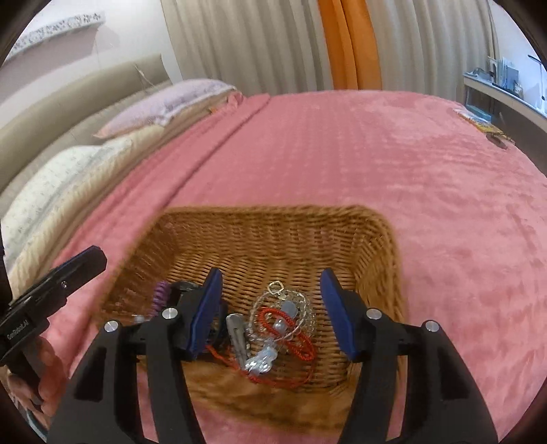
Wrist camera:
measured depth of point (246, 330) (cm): 15.8
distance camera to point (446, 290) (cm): 15.3
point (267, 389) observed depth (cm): 12.7
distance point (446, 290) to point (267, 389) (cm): 19.4
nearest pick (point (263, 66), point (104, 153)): point (104, 153)
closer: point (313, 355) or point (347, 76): point (313, 355)
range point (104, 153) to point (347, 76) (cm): 169.2
